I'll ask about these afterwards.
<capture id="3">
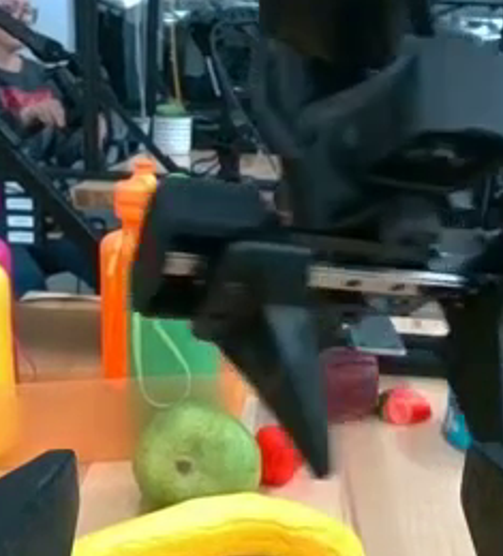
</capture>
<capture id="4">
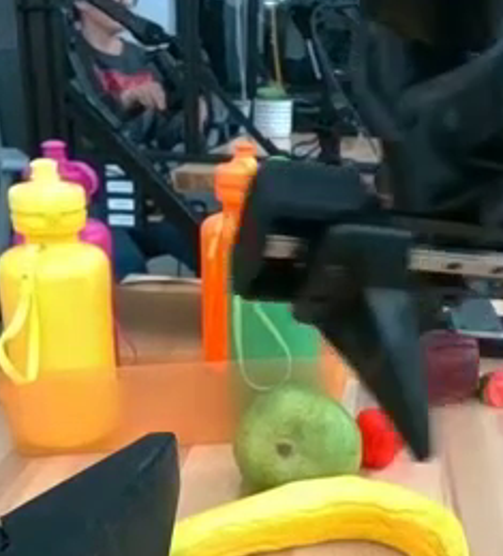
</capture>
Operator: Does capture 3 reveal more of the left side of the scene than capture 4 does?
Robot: No
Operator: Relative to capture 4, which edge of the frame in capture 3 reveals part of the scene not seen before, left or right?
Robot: Right
